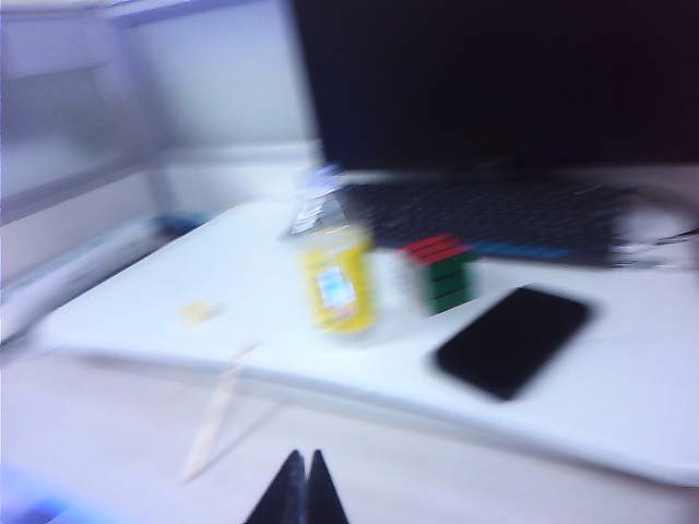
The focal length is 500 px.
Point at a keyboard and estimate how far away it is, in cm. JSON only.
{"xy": [530, 221], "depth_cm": 60.2}
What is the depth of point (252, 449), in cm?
45.8
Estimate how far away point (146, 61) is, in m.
0.972
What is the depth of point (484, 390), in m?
0.389
